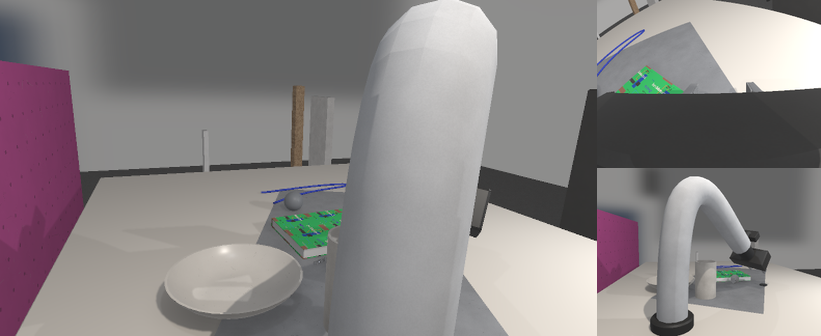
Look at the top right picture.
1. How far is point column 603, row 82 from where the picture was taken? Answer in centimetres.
about 31.5 cm
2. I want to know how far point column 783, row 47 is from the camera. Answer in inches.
about 10.5 in
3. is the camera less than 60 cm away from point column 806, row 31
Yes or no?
yes
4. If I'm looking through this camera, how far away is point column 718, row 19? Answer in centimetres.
about 39.3 cm
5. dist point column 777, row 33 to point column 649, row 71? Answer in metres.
about 0.276 m
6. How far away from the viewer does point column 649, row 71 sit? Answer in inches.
about 10.6 in
